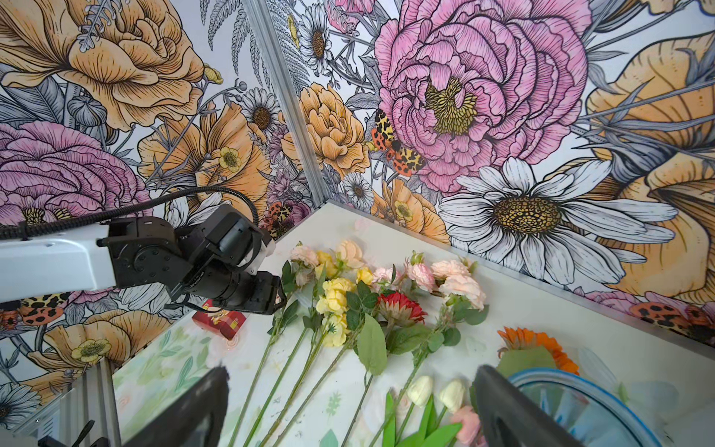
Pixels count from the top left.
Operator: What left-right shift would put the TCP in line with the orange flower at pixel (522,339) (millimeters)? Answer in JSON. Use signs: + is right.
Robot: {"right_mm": 252}
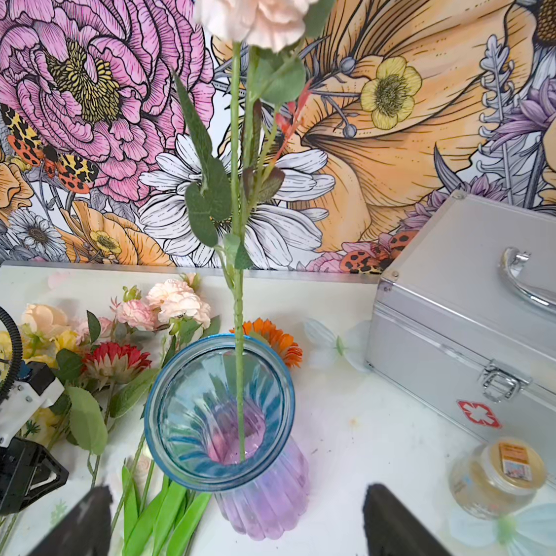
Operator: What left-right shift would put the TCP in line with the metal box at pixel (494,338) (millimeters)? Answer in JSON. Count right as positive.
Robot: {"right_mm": 211}
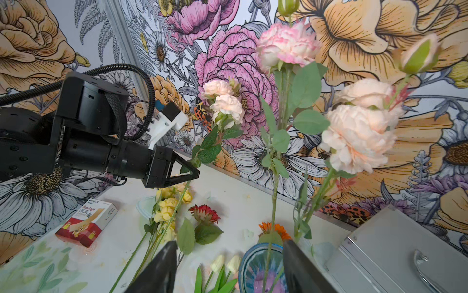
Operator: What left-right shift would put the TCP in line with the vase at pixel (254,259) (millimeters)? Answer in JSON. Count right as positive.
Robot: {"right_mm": 40}
